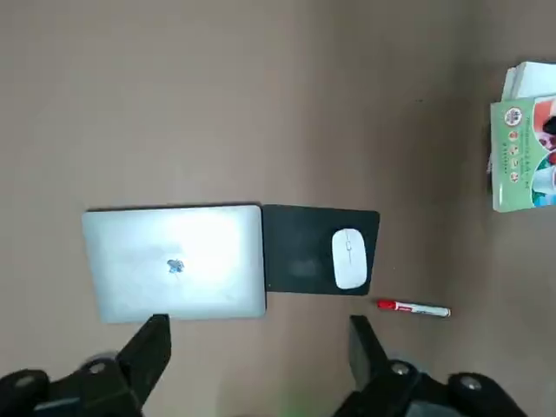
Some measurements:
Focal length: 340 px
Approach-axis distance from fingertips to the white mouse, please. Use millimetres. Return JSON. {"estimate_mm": 424}
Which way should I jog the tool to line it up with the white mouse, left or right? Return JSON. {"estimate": "right"}
